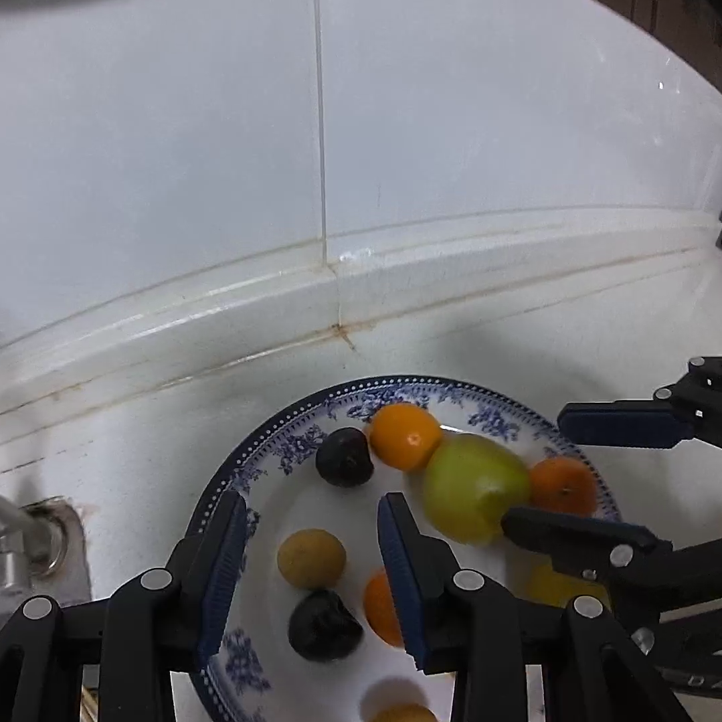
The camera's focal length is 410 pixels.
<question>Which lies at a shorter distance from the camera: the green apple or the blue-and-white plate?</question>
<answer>The green apple</answer>
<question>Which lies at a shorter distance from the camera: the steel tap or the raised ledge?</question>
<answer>The steel tap</answer>
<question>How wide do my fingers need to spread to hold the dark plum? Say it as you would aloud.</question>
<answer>Twenty-seven millimetres</answer>
